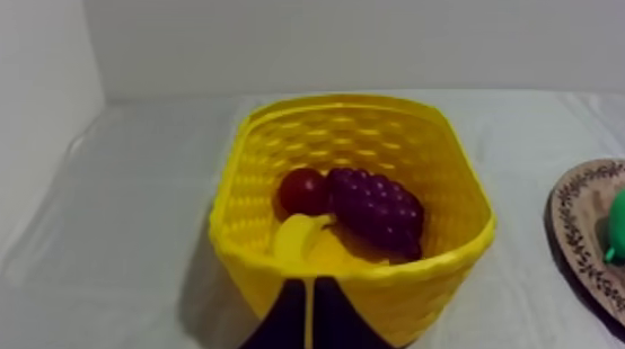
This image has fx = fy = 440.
Measure the straight-line distance from the banana at (x=304, y=241) to the spot at (x=2, y=77). Round it. Write numbers in words.
=> forty centimetres
Is the spot at (x=361, y=74) or is the spot at (x=56, y=310) the farther one from the camera?
=> the spot at (x=361, y=74)
